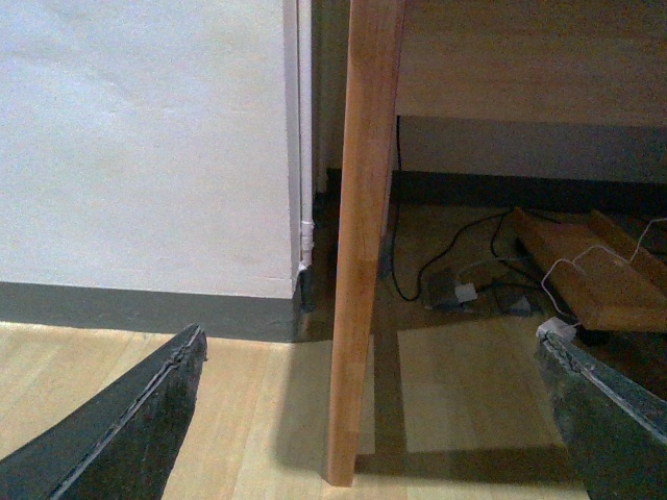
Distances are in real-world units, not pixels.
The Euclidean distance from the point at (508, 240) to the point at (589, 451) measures 135.7 centimetres.
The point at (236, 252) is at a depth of 75.4 centimetres.
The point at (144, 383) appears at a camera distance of 7.7 centimetres.
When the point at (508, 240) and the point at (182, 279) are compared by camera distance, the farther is the point at (508, 240).
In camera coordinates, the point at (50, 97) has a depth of 62.1 centimetres.
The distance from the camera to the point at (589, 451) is 8.3 centimetres.
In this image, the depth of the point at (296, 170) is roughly 71.2 centimetres.
